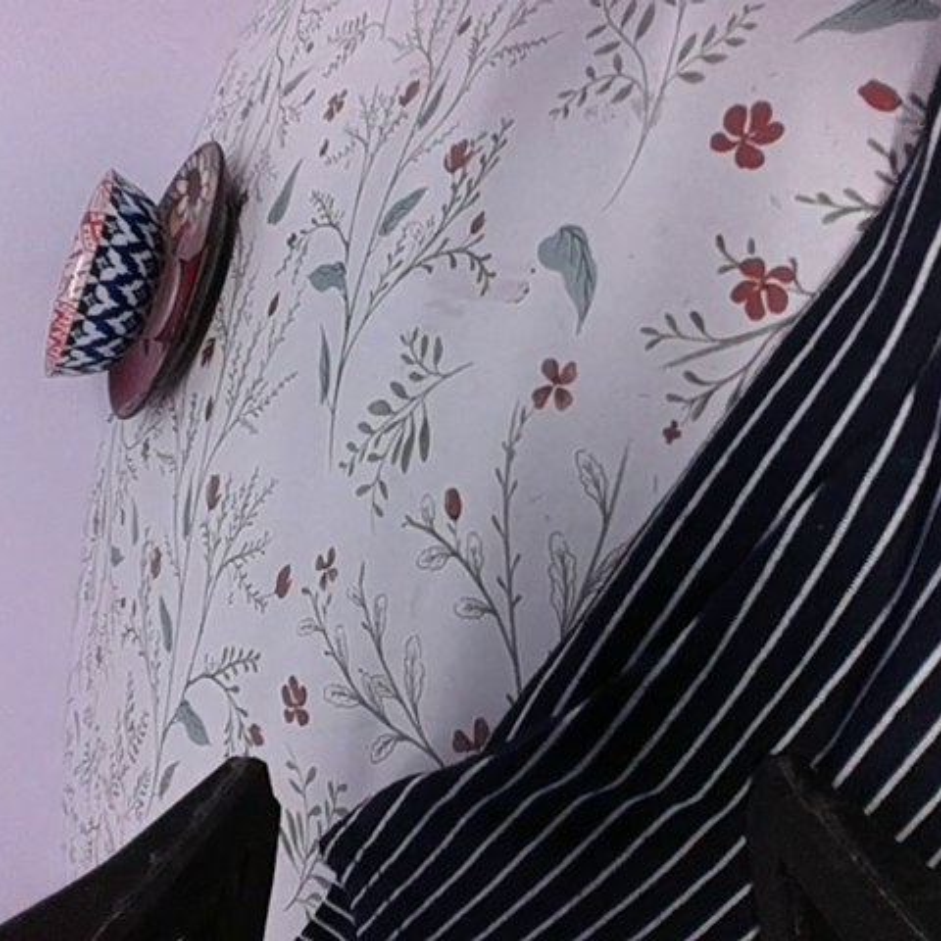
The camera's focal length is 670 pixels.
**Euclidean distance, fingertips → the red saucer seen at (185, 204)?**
37.9 cm.

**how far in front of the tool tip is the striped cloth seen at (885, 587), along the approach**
0.9 cm.

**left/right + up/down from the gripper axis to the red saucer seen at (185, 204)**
Left 19.6 cm; up 7.6 cm.

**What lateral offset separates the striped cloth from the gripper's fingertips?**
Right 5.5 cm.

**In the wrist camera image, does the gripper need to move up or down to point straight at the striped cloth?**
Up.

